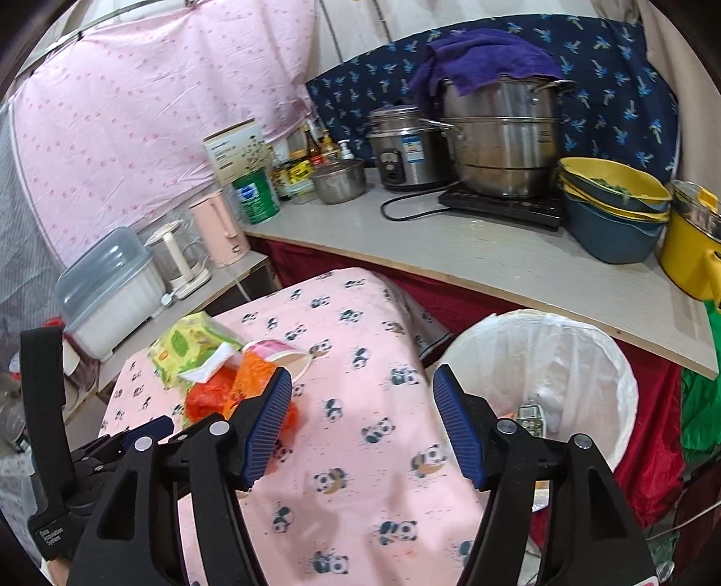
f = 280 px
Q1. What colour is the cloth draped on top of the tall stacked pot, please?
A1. The cloth on top of the pot is purple.

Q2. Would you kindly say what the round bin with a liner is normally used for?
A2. Holding rubbish

Q3. Depth estimate for the translucent white bag at (563, 360), please. Roughly is fine. Say it as you would aloud.
A3. Thirty-two centimetres

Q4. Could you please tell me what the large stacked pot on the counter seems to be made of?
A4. Shiny metal, likely stainless steel

Q5. which one is more distant pixel (549, 282) or pixel (239, 464)
A5. Pixel (549, 282)

